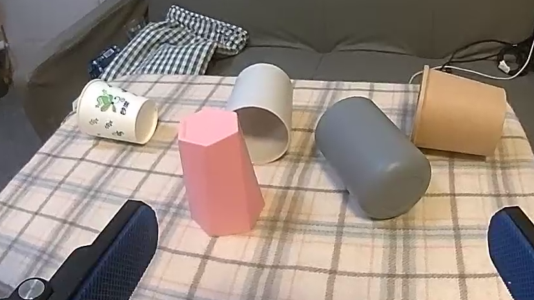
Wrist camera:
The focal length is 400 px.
> Considering only the image's vertical axis, to reach the grey cup seen at [383, 171], which way does the tan cup seen at [459, 115] need to move?
down
> The pink cup seen at [226, 200] is the target. Which way does the tan cup seen at [459, 115] have to move in the image to reach it, right or left?
left
> Please say whether the tan cup seen at [459, 115] appears left or right of the white cup seen at [111, 113] in the photo.
right
> If the robot picked up the grey cup seen at [383, 171], would it need to carry it left or right to reach the pink cup seen at [226, 200]?
left
> With the white cup seen at [111, 113] as the reference, is the pink cup seen at [226, 200] down or up on screen?
down
> Does the grey cup seen at [383, 171] measure under 10 cm across?
Yes
